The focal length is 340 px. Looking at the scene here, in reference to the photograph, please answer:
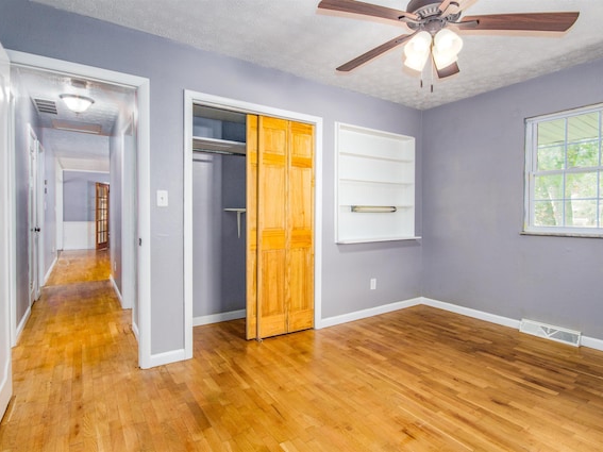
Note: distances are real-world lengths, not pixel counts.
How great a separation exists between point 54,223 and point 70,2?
7435 mm

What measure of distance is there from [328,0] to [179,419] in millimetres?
2446

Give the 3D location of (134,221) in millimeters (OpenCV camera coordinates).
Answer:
(-1773, -46, 3612)

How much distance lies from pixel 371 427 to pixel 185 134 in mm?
2566

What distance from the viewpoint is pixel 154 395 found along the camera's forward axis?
2.33 metres

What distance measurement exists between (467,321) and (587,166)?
2.01m

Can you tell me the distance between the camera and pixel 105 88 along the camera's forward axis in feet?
10.7

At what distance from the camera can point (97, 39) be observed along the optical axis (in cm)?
252

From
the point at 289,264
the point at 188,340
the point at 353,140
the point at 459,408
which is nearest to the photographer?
the point at 459,408

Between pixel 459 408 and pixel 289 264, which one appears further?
pixel 289 264

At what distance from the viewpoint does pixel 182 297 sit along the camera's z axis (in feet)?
9.52

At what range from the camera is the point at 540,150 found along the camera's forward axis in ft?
11.8

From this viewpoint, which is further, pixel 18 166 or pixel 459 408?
pixel 18 166

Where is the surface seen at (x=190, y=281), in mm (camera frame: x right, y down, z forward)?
(-959, 479, 2943)

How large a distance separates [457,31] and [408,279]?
130 inches

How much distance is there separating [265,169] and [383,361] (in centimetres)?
206

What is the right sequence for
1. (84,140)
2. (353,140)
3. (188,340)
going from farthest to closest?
(84,140) → (353,140) → (188,340)

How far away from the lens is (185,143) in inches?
113

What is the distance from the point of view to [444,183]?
4.44m

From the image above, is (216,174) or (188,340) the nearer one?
(188,340)

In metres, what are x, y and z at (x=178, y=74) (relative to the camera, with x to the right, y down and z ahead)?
(-1.03, -1.26, 2.84)

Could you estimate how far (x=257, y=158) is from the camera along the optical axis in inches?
130

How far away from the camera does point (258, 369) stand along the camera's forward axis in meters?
2.71
